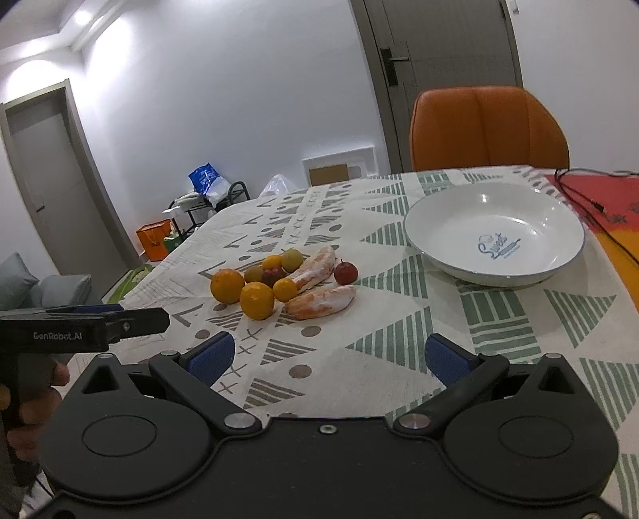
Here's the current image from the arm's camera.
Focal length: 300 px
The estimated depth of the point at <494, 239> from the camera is 30.5 centimeters.
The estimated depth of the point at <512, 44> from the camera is 107.7 centimeters.
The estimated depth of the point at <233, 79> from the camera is 157.8 centimeters.
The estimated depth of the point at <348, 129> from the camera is 164.8 centimeters.
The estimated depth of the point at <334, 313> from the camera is 28.2 centimeters.
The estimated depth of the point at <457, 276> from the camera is 24.8 centimeters.
